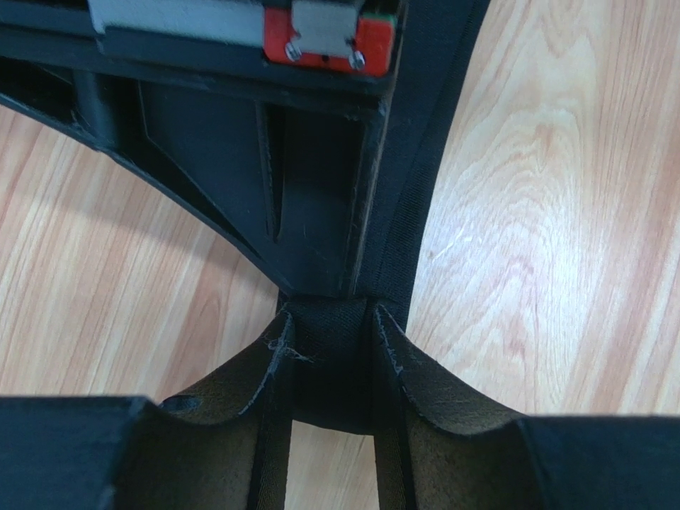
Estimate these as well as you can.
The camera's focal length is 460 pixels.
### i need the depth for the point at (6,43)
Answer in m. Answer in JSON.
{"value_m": 0.084}

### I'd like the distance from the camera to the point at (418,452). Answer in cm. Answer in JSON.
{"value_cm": 5.7}

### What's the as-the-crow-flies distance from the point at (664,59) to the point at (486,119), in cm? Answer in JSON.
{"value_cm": 6.9}

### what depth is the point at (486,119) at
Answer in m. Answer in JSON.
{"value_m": 0.167}

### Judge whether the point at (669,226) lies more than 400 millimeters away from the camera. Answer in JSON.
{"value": false}

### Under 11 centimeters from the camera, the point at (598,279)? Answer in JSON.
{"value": false}

